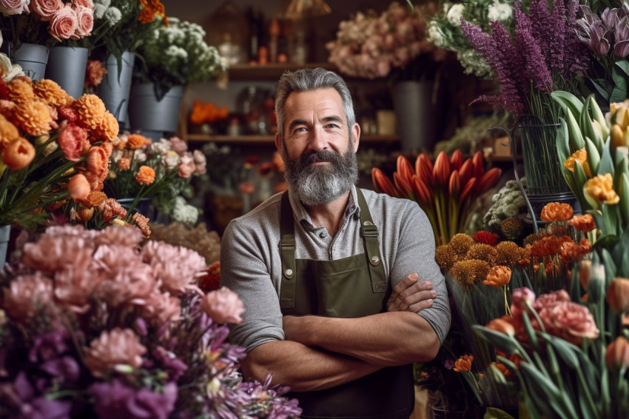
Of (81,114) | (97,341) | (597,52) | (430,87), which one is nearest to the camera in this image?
(97,341)

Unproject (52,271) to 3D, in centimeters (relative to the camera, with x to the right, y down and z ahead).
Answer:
(-34, 8, 84)

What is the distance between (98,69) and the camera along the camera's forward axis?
2.01 m

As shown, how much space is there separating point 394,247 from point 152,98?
4.40 ft

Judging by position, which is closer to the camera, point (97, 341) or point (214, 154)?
point (97, 341)

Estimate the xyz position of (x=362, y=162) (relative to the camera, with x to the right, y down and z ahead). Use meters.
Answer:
(0.31, -0.30, 4.14)

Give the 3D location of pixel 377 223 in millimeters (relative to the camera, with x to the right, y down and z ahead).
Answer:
(168, 39, 1736)

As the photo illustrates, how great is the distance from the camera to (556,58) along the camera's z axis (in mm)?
1500

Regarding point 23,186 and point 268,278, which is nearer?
point 23,186

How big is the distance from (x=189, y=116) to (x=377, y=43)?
67.8 inches

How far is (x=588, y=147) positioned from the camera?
1028 millimetres

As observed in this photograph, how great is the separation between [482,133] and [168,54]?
1400 mm

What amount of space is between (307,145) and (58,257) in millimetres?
1006

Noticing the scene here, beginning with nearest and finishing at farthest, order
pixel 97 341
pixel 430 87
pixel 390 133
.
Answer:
pixel 97 341, pixel 430 87, pixel 390 133

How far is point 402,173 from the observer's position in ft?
6.54

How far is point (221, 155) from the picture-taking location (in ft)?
15.3

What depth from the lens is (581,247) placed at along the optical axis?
1.08 m

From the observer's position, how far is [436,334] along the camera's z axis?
153cm

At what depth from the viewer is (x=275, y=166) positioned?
485 cm

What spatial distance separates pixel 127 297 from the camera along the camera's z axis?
81 centimetres

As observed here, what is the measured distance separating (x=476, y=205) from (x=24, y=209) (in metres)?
1.64

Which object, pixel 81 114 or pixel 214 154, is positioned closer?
pixel 81 114

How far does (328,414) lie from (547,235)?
67 cm
